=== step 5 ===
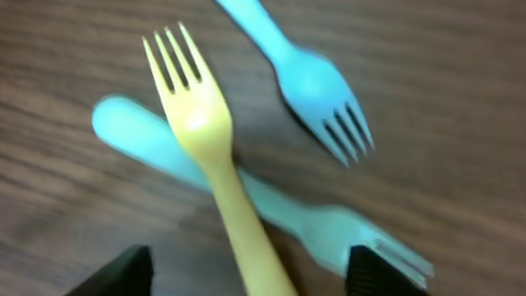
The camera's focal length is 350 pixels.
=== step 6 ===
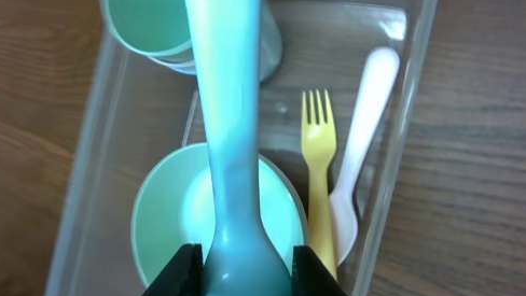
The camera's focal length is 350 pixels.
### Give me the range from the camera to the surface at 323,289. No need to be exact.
69mm

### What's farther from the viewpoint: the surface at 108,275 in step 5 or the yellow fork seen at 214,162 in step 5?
The yellow fork seen at 214,162 in step 5

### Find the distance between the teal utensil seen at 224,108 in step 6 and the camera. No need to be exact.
77mm

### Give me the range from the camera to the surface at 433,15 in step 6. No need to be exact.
244mm

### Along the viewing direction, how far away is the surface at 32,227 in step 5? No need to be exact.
156mm

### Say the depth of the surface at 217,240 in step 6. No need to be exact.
88mm

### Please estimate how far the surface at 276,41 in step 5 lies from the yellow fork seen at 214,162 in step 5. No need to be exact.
60mm

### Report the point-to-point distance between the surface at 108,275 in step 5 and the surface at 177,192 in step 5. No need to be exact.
86mm

